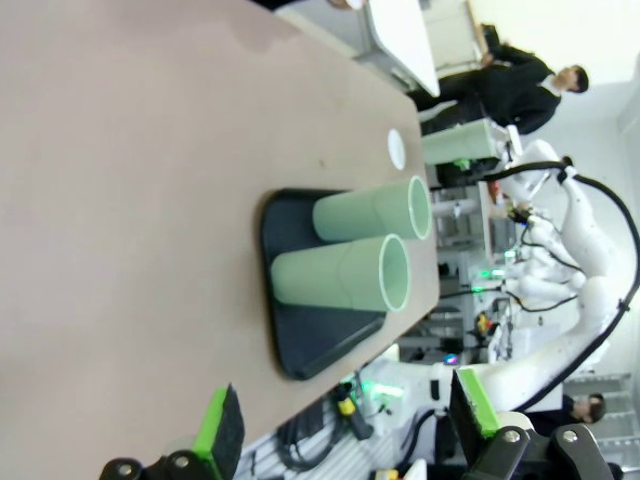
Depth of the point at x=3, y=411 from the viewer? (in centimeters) Maybe 20.5 cm.
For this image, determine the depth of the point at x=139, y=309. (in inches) The camera is 13.9 in from the point at x=139, y=309.
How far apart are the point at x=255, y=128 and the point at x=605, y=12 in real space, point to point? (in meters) About 4.698 m, straight-line.
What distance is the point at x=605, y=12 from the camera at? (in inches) Around 116.6 in.
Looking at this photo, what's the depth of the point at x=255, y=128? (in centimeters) Its depth is about 59.3 cm.
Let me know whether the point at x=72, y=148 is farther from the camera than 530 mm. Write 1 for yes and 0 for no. 0
